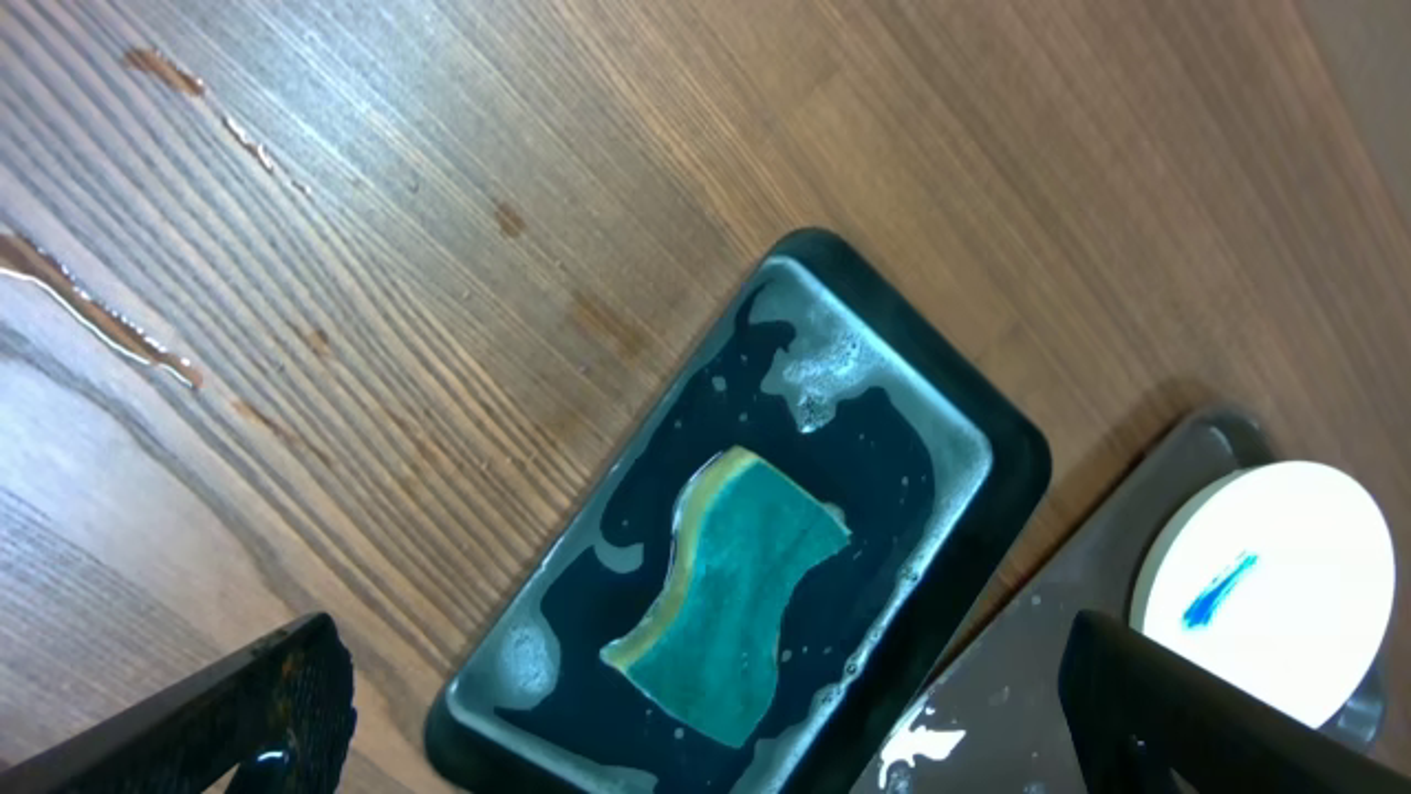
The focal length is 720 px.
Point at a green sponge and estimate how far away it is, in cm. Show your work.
Location: (757, 530)
Edge pixels: (668, 711), (787, 477)
Span in the image = √((787 − 668)² + (711 − 477)²) = 263 px
Real span ≈ 12.3 cm
Depth = focal length × real span ÷ span in the image = 720 × 12.3 ÷ 263 = 33.7 cm
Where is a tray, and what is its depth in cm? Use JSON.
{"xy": [821, 382], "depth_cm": 35.0}
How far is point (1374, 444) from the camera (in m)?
0.484
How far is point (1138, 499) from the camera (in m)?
0.420
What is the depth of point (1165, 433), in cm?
42.6
